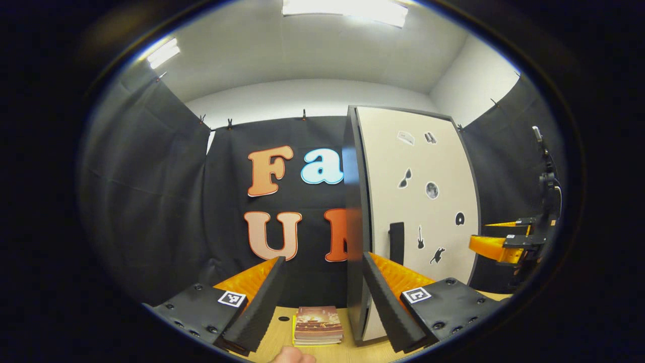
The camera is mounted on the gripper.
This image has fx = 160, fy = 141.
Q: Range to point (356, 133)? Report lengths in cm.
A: Close to 39.8 cm.
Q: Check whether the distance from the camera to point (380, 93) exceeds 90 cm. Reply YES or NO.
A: YES
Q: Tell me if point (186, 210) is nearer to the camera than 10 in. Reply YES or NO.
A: NO
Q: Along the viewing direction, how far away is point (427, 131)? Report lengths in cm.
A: Close to 37.6 cm.
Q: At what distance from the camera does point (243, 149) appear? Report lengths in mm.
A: That's 884 mm.
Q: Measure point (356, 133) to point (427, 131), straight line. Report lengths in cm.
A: I get 22.1 cm.
